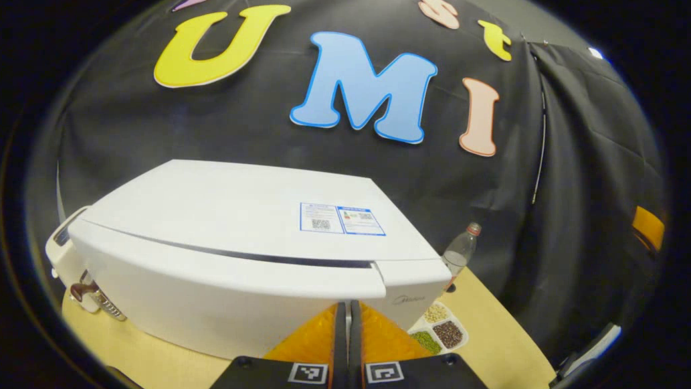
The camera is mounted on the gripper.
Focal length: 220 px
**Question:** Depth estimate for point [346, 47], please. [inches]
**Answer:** 16.4

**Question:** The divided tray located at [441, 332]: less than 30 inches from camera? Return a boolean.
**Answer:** True

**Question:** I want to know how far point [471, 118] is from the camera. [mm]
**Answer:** 561

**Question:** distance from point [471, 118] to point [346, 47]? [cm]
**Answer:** 44.5

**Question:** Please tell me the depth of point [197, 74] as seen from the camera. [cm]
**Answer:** 33.0

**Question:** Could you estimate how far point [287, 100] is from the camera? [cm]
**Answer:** 43.9

